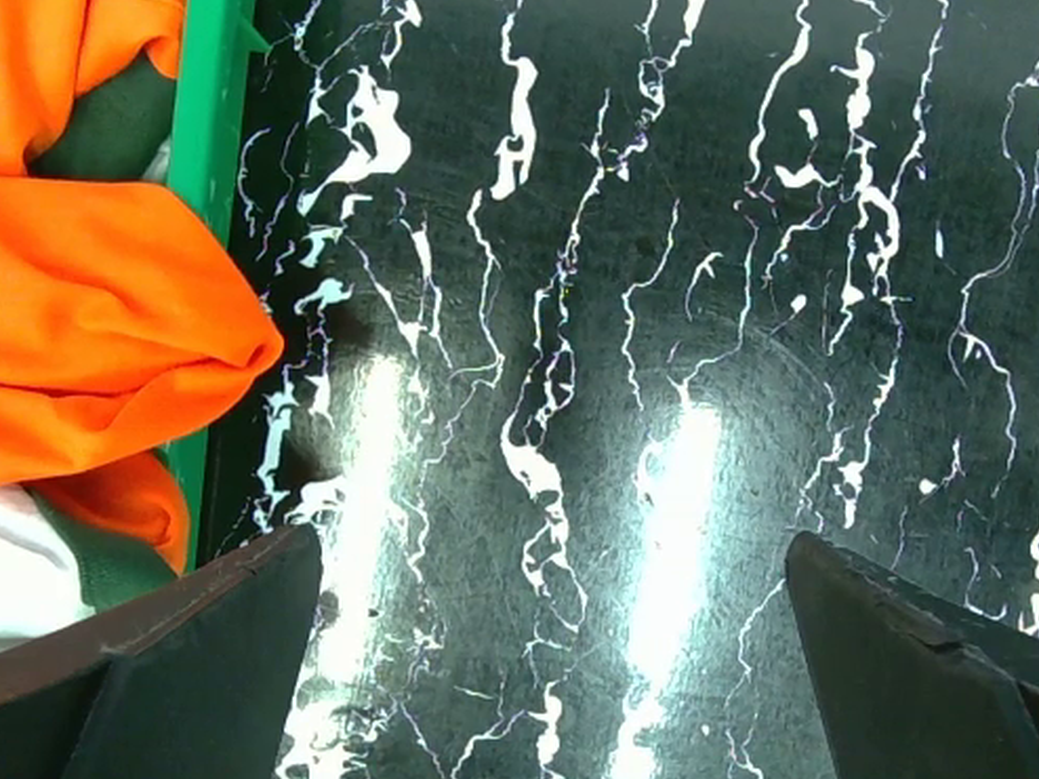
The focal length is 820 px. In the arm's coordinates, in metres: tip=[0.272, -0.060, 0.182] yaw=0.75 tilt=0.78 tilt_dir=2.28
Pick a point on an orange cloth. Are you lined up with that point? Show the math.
Orange cloth: at (36, 310)
Spot straight below the gripper: (543, 454)
Offset right in the image ≈ -0.136 m
Offset up in the image ≈ 0.048 m
Image right, in the arm's axes = (cos(yaw), sin(yaw)) = (cos(0.75), sin(0.75)) = (0.732, 0.682)
Image up, in the arm's axes = (-sin(yaw), cos(yaw)) = (-0.682, 0.732)
Move = offset right · image right + offset up · image up = -0.136 · (0.732, 0.682) + 0.048 · (-0.682, 0.732) = (-0.132, -0.058) m
Goal = tip + move = (0.272, -0.060) + (-0.132, -0.058) = (0.140, -0.118) m
Length of the move = √((-0.132)² + (-0.058)²) = 0.144 m
Lined up (within 0.02 m)? 0.144 ≥ 0.02, so no
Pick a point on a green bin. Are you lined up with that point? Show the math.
Green bin: at (215, 184)
Spot straight below the gripper: (543, 454)
Offset right in the image ≈ -0.107 m
Offset up in the image ≈ 0.091 m
Image right, in the arm's axes = (cos(yaw), sin(yaw)) = (cos(0.75), sin(0.75)) = (0.732, 0.682)
Image up, in the arm's axes = (-sin(yaw), cos(yaw)) = (-0.682, 0.732)
Move = offset right · image right + offset up · image up = -0.107 · (0.732, 0.682) + 0.091 · (-0.682, 0.732) = (-0.140, -0.006) m
Goal = tip + move = (0.272, -0.060) + (-0.140, -0.006) = (0.132, -0.066) m
Length of the move = √((-0.140)² + (-0.006)²) = 0.140 m
Lined up (within 0.02 m)? 0.140 ≥ 0.02, so no
